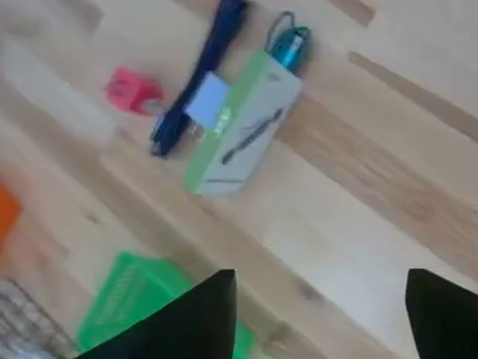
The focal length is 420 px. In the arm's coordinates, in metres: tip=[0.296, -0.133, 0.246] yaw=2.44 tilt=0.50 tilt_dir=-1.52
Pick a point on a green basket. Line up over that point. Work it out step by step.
Green basket: at (157, 275)
Where the gripper would land: (408, 239)
Error right in the picture ≈ -0.211 m
Error up in the picture ≈ -0.032 m
Picture right, in the arm's axes = (cos(yaw), sin(yaw)) = (cos(2.44), sin(2.44)) = (-0.764, 0.645)
Picture up, in the arm's axes = (-sin(yaw), cos(yaw)) = (-0.645, -0.764)
Move = error right · picture right + error up · picture up = -0.211 · (-0.764, 0.645) + (-0.032) · (-0.645, -0.764) = (0.182, -0.112) m
Goal = tip + move = (0.296, -0.133) + (0.182, -0.112) = (0.478, -0.245) m
Distance to move = √(0.182² + (-0.112)²) = 0.214 m
Already lined up (within 0.02 m)? 0.214 ≥ 0.02, so no
